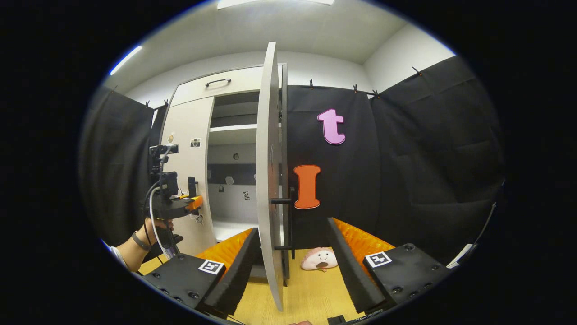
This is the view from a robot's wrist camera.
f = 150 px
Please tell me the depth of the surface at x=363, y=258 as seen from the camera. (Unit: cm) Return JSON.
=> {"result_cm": 7}
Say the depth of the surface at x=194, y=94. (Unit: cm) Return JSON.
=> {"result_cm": 39}
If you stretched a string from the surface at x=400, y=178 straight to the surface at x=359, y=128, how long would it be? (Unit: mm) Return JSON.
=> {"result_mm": 454}
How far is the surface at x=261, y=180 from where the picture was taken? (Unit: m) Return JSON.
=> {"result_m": 0.17}
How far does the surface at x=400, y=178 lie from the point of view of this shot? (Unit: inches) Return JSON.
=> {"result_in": 27}
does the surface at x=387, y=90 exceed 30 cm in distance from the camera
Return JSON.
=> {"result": true}
